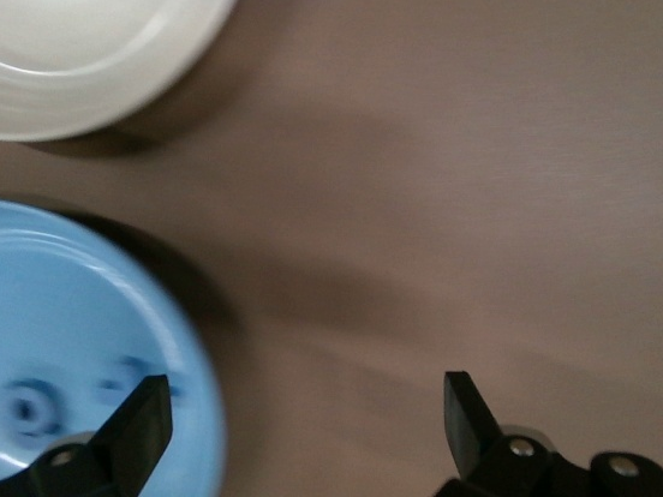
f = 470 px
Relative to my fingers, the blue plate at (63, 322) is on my left.
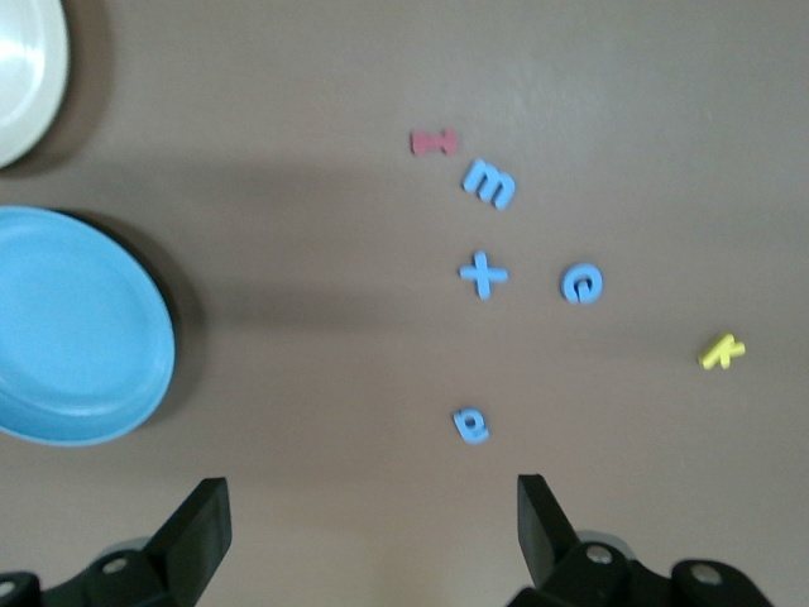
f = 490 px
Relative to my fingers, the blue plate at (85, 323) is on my left.
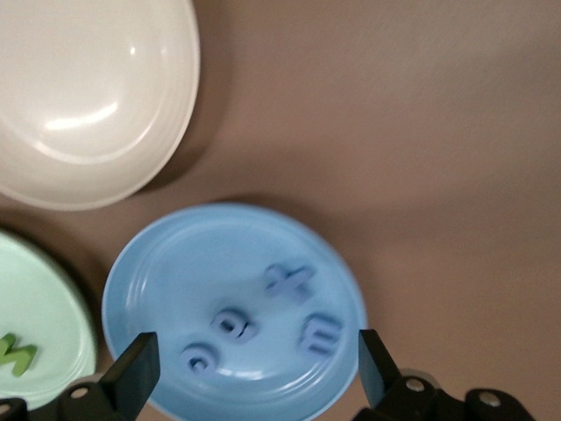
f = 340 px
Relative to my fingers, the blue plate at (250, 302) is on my left.
